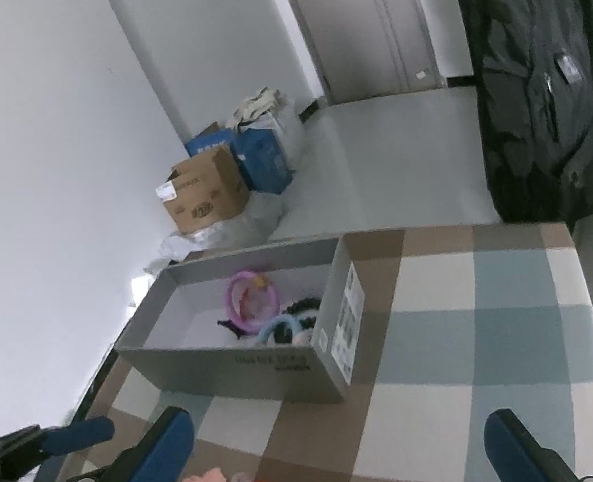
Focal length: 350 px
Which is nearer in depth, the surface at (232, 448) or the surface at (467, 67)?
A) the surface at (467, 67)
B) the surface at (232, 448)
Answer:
B) the surface at (232, 448)
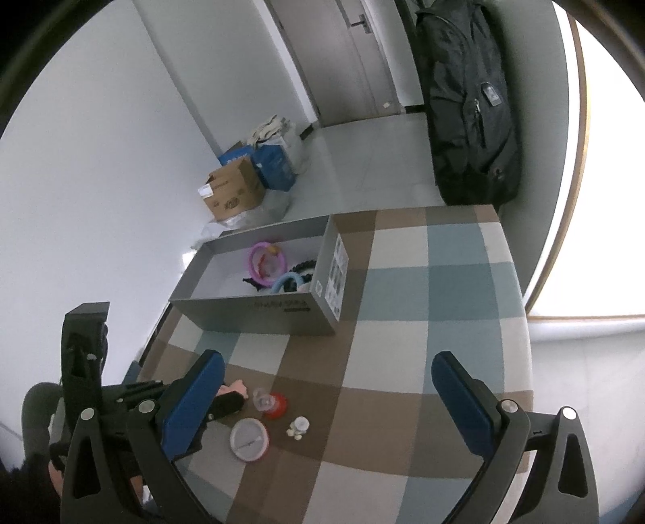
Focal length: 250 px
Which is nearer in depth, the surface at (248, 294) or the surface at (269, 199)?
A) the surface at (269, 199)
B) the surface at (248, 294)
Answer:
B) the surface at (248, 294)
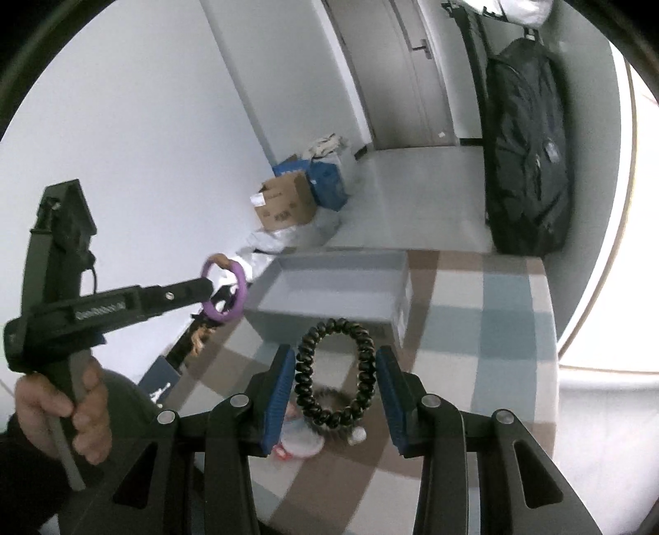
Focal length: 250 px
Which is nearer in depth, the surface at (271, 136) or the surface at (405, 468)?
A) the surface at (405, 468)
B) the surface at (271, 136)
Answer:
A) the surface at (405, 468)
